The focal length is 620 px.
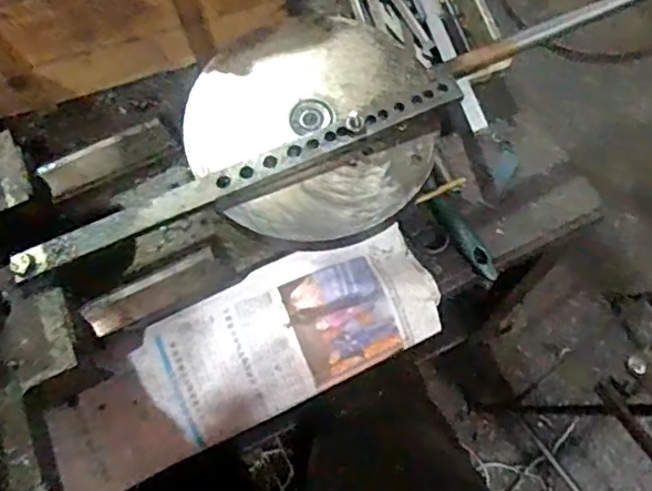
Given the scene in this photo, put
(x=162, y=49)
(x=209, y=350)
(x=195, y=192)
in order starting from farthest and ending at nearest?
1. (x=162, y=49)
2. (x=209, y=350)
3. (x=195, y=192)

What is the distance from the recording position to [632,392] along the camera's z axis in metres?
0.595

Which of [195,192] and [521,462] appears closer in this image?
[195,192]

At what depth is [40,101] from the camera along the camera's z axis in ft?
2.050

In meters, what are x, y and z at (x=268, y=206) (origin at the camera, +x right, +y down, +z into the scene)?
(-0.041, -0.028, 0.444)

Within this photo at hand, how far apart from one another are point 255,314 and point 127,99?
0.945ft

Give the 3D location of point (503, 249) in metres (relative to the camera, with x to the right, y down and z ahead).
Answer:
(0.160, 0.003, 0.565)

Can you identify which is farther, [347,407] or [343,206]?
[347,407]

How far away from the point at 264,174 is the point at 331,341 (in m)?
0.169

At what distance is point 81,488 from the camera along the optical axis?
21.03 inches

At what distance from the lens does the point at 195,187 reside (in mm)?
438

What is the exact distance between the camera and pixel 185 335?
1.757ft

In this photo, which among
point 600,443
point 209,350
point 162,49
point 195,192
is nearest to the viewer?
point 195,192

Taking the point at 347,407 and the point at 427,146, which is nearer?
the point at 427,146

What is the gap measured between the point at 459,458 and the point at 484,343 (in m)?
0.677

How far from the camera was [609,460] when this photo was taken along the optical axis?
3.817 ft

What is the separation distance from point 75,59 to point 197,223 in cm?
23.5

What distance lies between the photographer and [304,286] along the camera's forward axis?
1.746ft

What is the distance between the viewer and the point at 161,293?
45.5 centimetres

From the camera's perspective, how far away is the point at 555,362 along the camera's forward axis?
1.208 m

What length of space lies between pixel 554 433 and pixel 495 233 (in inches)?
29.36

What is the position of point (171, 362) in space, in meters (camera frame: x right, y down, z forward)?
(-0.128, 0.095, 0.528)

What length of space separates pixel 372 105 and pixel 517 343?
0.897 metres
